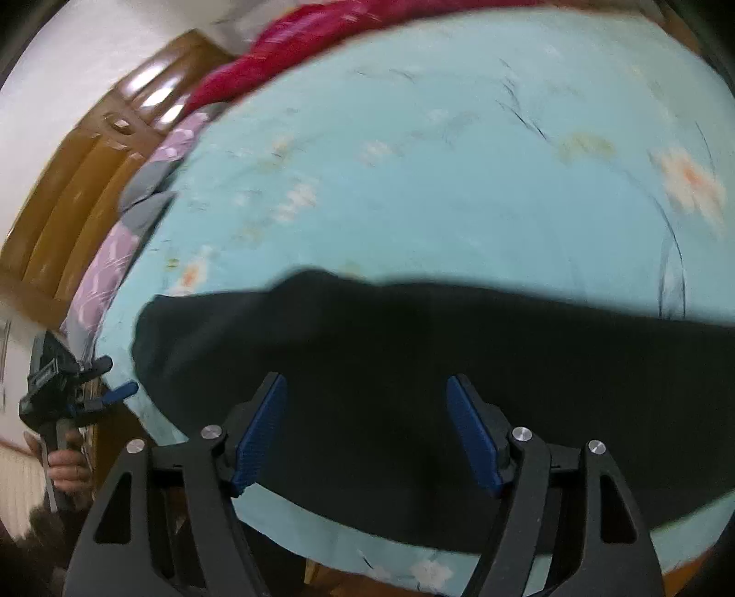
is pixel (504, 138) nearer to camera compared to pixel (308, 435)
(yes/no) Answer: No.
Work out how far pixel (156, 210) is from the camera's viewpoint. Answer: Approximately 559 millimetres.
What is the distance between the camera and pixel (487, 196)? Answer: Approximately 187 millimetres.
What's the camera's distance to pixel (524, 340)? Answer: Approximately 131 millimetres.
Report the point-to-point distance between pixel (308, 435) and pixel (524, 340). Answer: Approximately 137 millimetres.
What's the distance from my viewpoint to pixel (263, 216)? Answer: Approximately 308 millimetres.
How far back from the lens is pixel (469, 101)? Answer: Approximately 241 millimetres.
